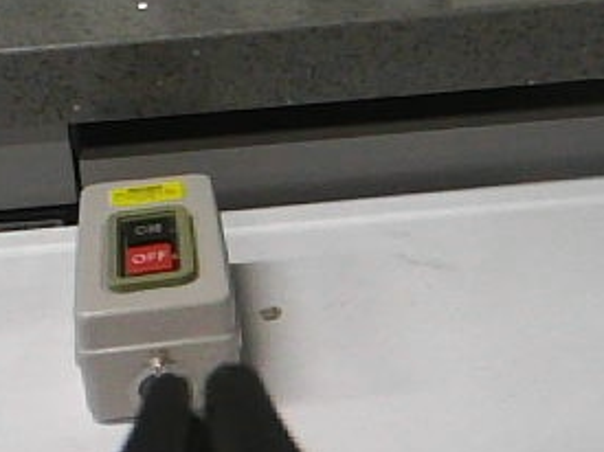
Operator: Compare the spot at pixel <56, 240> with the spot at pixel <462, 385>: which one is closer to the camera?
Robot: The spot at pixel <462, 385>
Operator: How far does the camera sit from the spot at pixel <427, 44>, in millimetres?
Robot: 506 mm
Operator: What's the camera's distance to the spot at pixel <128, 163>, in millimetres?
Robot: 523 mm
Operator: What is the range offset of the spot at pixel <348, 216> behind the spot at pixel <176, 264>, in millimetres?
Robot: 137 mm
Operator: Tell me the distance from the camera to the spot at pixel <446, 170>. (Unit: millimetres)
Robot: 554 mm
